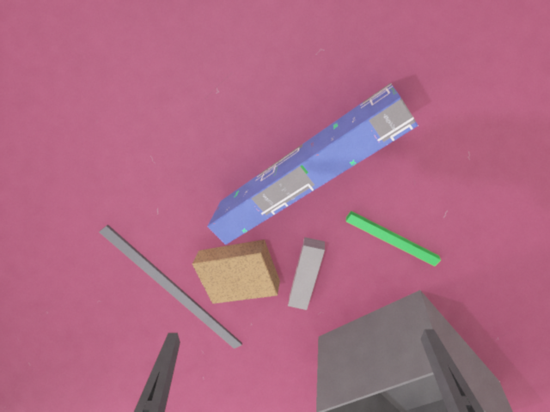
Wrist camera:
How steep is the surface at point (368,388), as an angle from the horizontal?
About 90 degrees.
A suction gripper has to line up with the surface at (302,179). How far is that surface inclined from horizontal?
About 0 degrees.
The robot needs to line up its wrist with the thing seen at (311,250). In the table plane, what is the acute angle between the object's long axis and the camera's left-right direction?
About 81 degrees.
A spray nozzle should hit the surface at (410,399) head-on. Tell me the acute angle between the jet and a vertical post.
About 0 degrees.
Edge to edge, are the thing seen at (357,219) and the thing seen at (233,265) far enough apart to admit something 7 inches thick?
Nope.
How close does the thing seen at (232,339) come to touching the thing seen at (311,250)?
About 4 inches.
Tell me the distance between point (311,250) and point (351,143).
About 5 inches.
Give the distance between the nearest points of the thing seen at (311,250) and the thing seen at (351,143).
About 2 inches.
